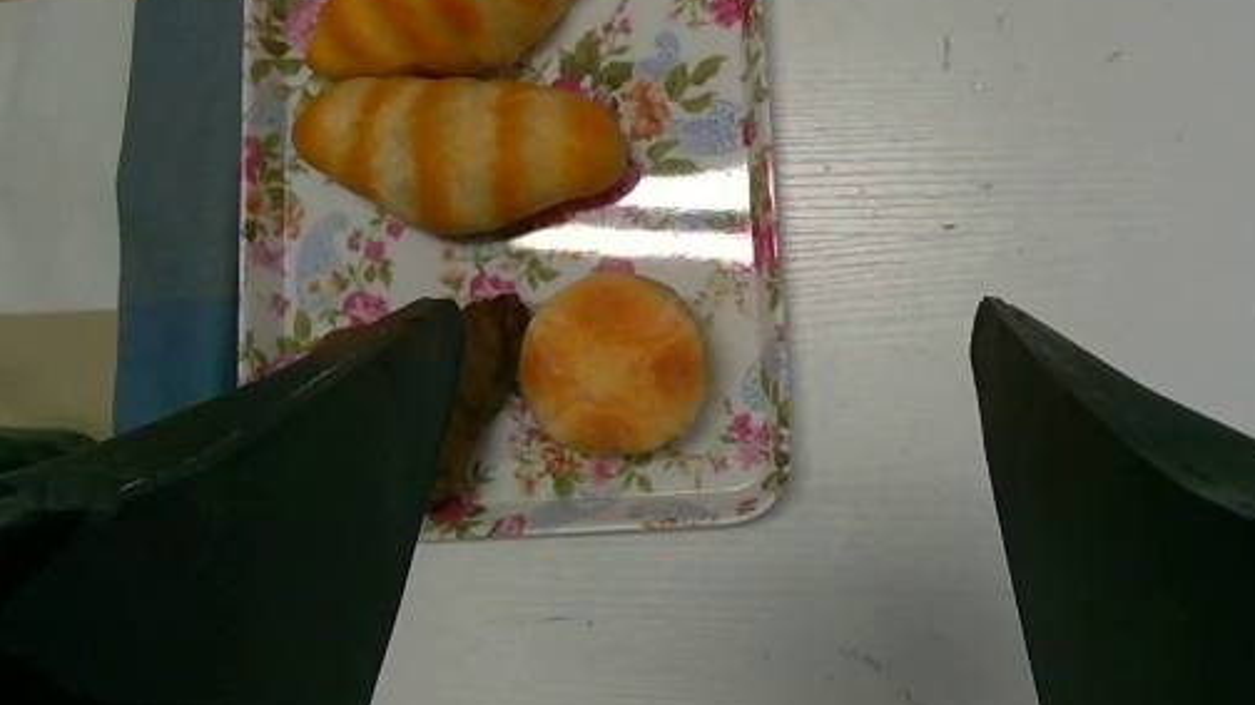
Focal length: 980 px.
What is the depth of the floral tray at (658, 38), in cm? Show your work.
Real size ≈ 21.5 cm
Edges: (242, 180), (771, 144)
Size in pixels = √((771 − 242)² + (180 − 144)²) = 530 px
Depth = focal length × real size / size in pixels = 980 × 21.5 / 530 = 39.8 cm
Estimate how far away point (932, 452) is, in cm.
36.1
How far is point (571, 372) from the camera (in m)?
0.34
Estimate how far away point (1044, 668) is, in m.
0.12
